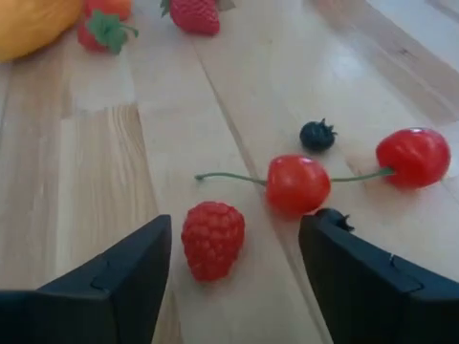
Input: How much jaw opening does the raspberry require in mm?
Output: about 22 millimetres
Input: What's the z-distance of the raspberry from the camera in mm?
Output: about 105 millimetres
